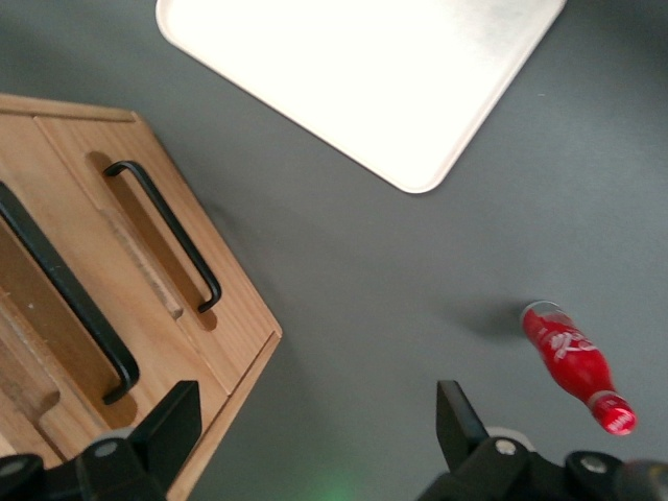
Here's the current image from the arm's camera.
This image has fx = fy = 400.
[request] Point to the red bottle.
[reply] 574,365
